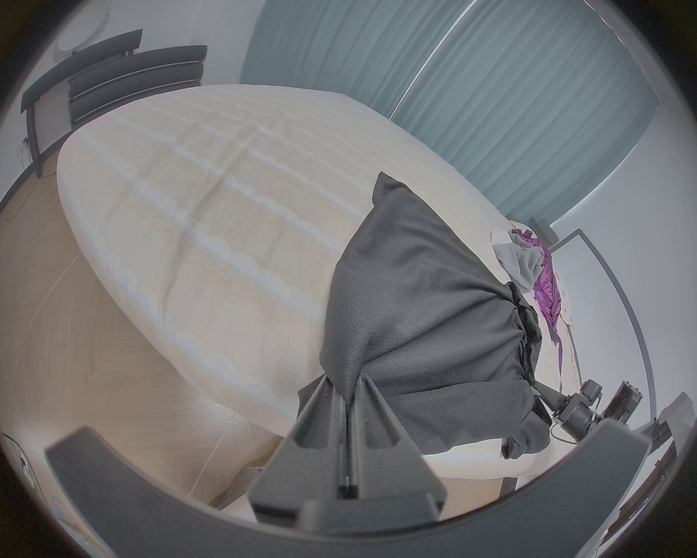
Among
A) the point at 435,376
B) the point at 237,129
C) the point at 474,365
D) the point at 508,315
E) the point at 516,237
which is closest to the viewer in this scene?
the point at 435,376

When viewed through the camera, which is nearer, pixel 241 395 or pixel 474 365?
pixel 241 395

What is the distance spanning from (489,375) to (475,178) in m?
1.67

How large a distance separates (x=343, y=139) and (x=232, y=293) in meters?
0.43

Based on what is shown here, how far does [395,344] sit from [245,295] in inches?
5.03

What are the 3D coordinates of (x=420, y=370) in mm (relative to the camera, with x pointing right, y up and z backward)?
(65, -82, -152)

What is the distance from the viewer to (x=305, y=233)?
19.0 cm

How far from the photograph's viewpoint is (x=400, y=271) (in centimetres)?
20.8

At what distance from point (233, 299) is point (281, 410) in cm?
8.8

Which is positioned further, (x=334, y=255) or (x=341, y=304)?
(x=334, y=255)

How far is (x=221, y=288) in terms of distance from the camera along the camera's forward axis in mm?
127

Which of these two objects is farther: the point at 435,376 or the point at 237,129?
the point at 237,129

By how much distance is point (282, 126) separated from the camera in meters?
0.30

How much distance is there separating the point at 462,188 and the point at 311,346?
0.94 m

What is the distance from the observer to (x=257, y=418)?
12.0 cm

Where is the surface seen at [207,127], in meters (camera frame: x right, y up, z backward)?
(-0.225, 0.243, -0.204)

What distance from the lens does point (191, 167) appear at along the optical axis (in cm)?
15.7

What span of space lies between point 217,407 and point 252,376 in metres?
0.43

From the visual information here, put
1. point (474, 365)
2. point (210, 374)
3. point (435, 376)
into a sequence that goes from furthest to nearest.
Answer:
point (474, 365), point (435, 376), point (210, 374)

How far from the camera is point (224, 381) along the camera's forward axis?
107 mm

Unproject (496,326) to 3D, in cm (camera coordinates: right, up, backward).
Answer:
(23.4, -7.5, -24.5)

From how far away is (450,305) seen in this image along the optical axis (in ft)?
0.68

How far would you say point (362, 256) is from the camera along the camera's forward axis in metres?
0.19
